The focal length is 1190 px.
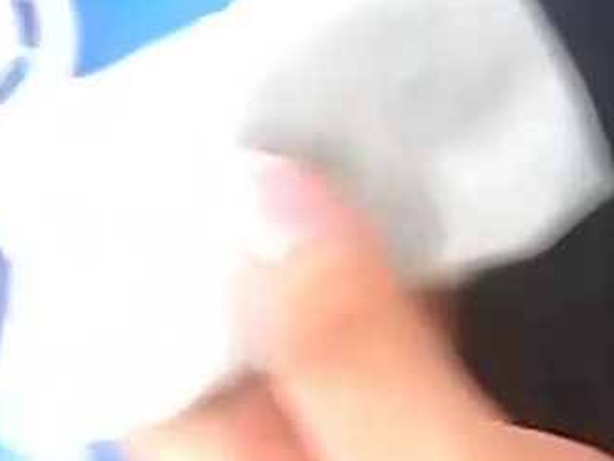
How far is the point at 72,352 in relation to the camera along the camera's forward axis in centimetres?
22.7

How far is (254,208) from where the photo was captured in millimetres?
188

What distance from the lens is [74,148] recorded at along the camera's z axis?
22.2cm

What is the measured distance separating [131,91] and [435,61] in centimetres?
5.5

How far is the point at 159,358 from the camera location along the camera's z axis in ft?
0.724

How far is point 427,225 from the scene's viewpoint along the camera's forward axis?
225 mm

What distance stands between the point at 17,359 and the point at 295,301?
0.260ft

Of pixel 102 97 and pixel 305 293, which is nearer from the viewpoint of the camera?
pixel 305 293

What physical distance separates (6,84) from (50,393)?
69 millimetres

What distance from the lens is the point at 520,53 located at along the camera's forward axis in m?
0.225

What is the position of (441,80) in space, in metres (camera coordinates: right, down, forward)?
(0.024, -0.027, 0.218)

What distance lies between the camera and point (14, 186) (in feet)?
0.764

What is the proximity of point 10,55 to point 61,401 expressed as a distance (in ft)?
0.251

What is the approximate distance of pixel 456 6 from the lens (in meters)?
0.215

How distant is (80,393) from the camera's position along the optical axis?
0.739 feet

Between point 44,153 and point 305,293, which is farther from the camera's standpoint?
point 44,153

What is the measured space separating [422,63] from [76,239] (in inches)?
2.86

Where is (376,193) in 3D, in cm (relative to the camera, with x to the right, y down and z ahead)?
(1.3, -0.7, 22.0)

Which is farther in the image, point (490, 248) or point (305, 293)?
point (490, 248)

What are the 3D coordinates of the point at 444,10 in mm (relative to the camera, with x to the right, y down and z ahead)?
(25, -39, 214)

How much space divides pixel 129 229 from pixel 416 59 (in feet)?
0.201
